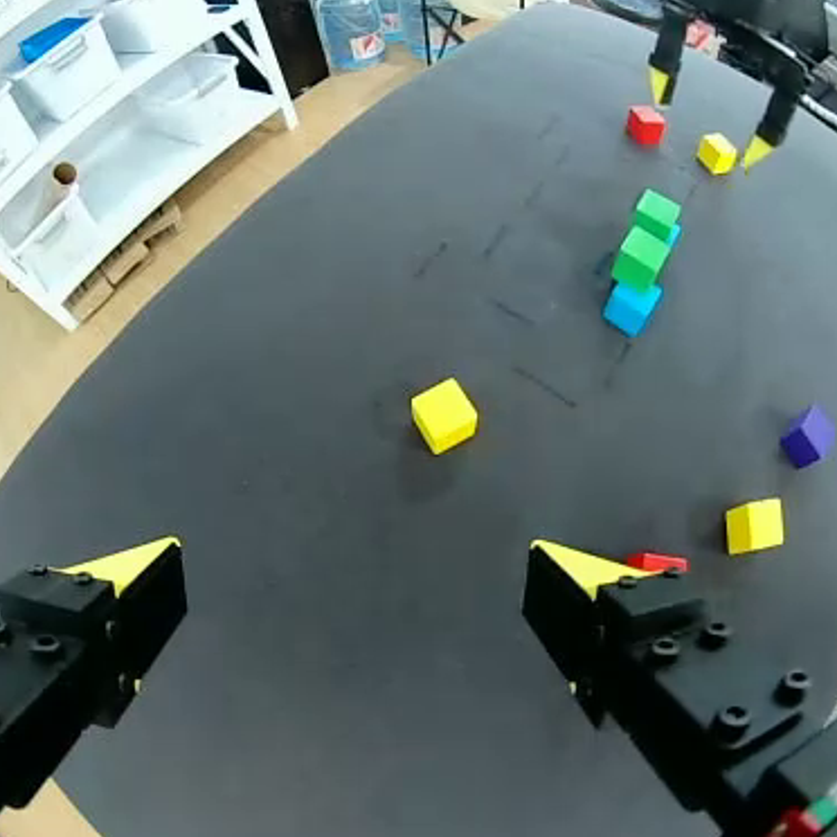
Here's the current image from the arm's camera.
Find the true width of the yellow cube @ (444, 410). Tell me briefly. -> The real width of the yellow cube @ (444, 410) is roughly 3.4 centimeters.
What distance is the green cube @ (642, 253) from the camera at? Tell me briefly. -> Along the camera's viewing axis, the green cube @ (642, 253) is 26.4 centimeters out.
Along the viewing direction, how far away is the blue cube @ (628, 309)? Tell me briefly. -> Measured from the camera, the blue cube @ (628, 309) is 28.6 centimeters away.
